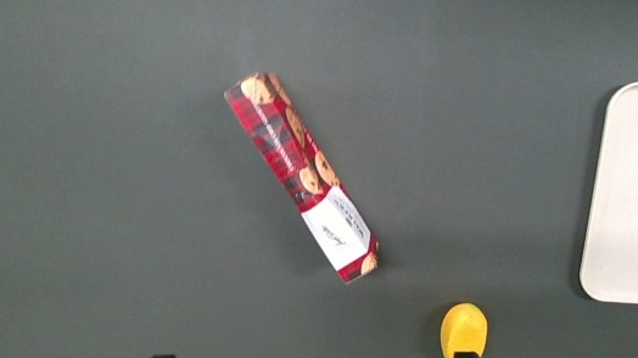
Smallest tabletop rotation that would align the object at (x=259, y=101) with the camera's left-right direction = 58 deg
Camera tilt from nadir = 9 deg
